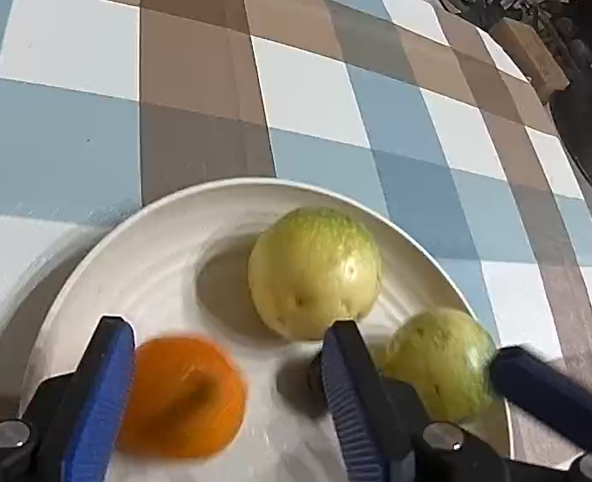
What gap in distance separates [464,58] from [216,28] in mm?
241

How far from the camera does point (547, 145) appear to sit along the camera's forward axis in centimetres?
43.7

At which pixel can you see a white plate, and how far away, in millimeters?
[106, 274], 161 millimeters

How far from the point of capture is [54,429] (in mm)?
80

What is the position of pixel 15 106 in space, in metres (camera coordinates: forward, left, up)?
(0.191, 0.113, 0.053)

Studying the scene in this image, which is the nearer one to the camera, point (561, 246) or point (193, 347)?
point (193, 347)

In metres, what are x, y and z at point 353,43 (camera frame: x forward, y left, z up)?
(0.338, -0.040, 0.129)

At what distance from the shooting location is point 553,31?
1.459 metres

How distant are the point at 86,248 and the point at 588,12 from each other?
5.749 ft

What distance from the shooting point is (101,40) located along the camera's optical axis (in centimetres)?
22.9

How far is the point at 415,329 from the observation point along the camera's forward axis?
202 millimetres

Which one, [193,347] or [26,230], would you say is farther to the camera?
[26,230]

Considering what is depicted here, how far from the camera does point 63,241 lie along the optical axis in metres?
0.181

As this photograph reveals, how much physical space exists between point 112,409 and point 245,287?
4.24 inches

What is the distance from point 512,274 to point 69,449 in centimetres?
29.7

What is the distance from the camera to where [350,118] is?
11.76 inches

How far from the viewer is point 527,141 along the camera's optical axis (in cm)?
41.6

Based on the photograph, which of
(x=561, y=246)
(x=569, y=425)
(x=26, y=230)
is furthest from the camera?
(x=561, y=246)
